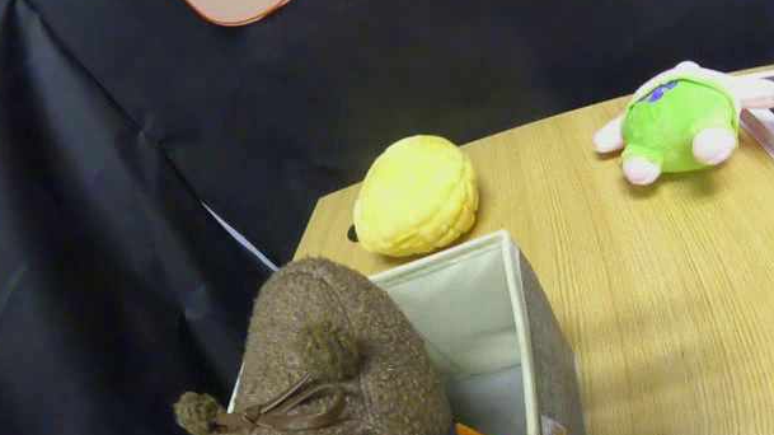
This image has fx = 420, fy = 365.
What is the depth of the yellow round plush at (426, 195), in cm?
48.1
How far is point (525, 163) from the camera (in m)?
0.55
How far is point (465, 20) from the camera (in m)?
0.55
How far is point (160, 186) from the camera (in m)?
0.72
